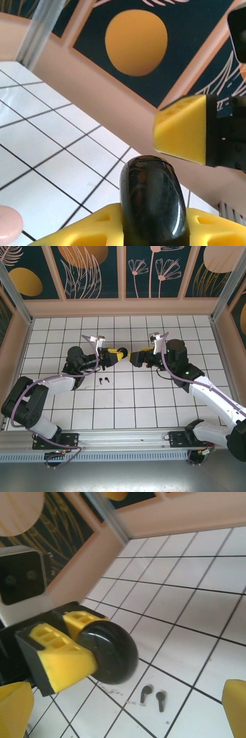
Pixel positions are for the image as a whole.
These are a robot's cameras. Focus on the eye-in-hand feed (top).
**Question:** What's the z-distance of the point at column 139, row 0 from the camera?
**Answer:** 66.8 cm

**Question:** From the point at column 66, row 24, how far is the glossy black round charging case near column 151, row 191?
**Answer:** 75.6 cm

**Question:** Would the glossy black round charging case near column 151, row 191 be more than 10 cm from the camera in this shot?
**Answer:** no

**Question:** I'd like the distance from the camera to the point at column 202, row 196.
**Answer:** 73.2 cm

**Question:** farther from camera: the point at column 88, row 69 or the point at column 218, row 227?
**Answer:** the point at column 88, row 69

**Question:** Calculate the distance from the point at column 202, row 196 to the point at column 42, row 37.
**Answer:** 66.9 cm

